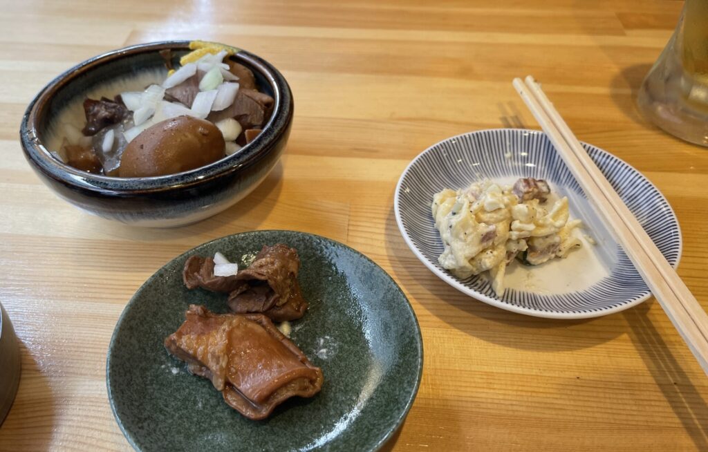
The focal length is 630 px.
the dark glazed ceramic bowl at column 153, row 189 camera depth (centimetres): 27
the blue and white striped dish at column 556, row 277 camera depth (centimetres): 29
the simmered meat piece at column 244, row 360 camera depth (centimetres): 24
